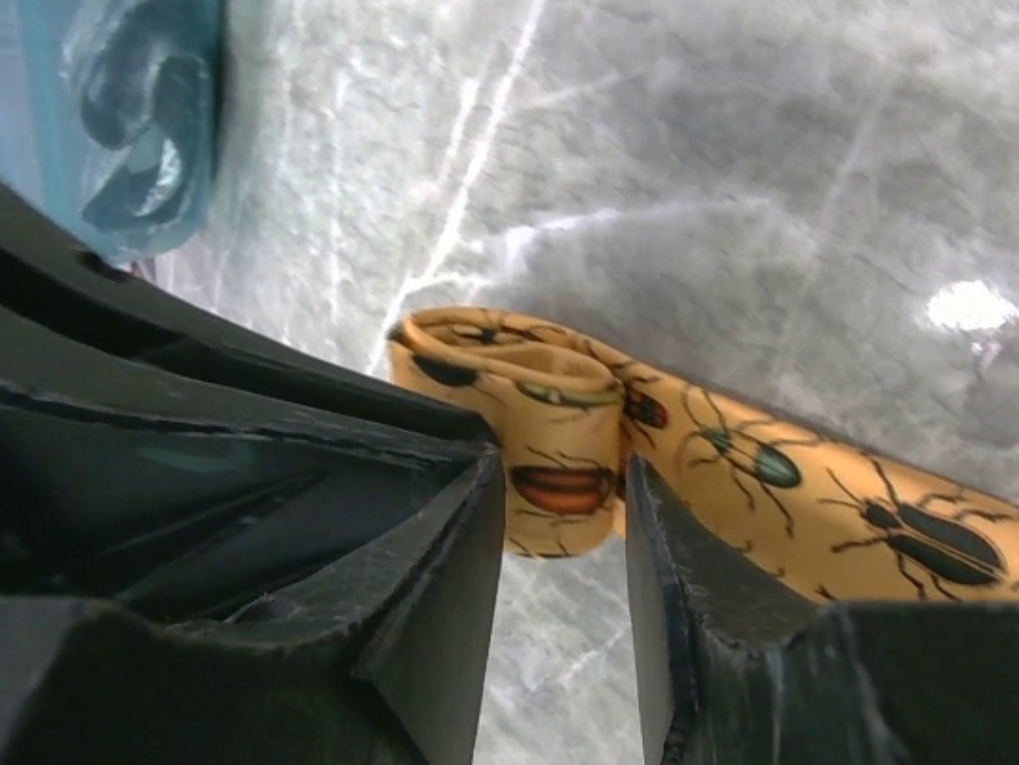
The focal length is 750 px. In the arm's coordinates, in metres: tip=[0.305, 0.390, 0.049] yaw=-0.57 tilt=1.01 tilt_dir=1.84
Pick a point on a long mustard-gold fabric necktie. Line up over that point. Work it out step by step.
Long mustard-gold fabric necktie: at (843, 520)
Spot straight below the gripper: (584, 468)
Error right in the image ≈ 0.051 m
Error up in the image ≈ 0.003 m
Image right, in the arm's axes = (cos(yaw), sin(yaw)) = (cos(-0.57), sin(-0.57)) = (0.842, -0.540)
Image up, in the arm's axes = (-sin(yaw), cos(yaw)) = (0.540, 0.842)
Move = error right · image right + error up · image up = 0.051 · (0.842, -0.540) + 0.003 · (0.540, 0.842) = (0.045, -0.025) m
New position = tip + move = (0.305, 0.390) + (0.045, -0.025) = (0.350, 0.365) m
Length of the move = √(0.045² + (-0.025)²) = 0.051 m
Already lined up (within 0.02 m)? 0.051 ≥ 0.02, so no
